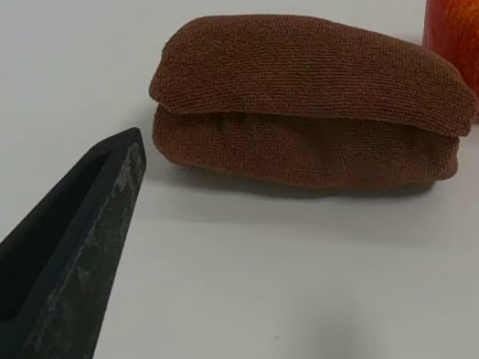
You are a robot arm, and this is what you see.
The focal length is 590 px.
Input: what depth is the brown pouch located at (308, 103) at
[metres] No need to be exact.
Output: It's roughly 0.22 metres from the lens.
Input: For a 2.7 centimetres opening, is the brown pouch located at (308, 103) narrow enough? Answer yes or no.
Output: No
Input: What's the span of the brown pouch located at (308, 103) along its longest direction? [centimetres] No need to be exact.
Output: 12 centimetres or so.
